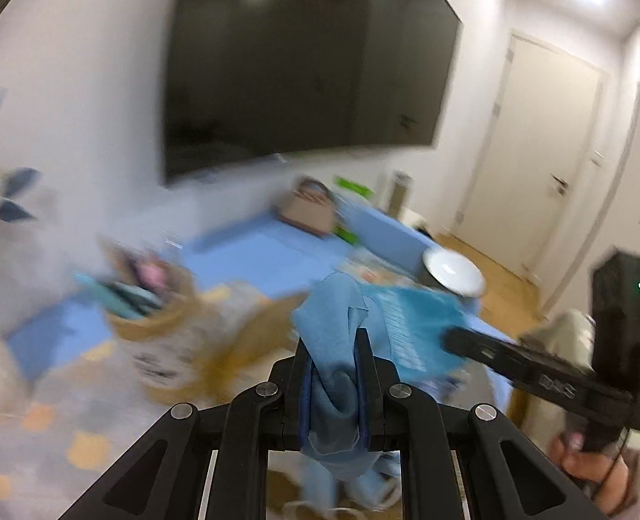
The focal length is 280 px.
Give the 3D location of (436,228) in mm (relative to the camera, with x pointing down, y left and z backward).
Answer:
(-266, -966, -2180)

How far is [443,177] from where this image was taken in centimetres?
159.7

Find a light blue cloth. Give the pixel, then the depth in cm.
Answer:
(331,320), 11.5 cm

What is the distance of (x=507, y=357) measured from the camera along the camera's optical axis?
133 mm

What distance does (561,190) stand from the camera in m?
1.650

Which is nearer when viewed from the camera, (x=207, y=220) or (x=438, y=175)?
(x=207, y=220)

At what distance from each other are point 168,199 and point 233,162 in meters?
0.147

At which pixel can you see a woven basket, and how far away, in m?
(150, 307), 0.200 m

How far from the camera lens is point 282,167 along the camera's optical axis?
0.591 meters

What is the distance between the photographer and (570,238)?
1.646m

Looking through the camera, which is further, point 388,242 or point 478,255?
point 478,255

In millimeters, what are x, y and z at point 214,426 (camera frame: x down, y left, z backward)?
(48, 32, -67)

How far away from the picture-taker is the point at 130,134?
306mm

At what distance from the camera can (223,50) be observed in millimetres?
258

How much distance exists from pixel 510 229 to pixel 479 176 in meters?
0.567

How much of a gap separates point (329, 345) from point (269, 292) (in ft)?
1.060

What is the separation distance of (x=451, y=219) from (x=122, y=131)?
262.2 cm

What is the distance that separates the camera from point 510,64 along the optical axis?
4.932 feet

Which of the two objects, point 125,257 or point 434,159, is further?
point 434,159
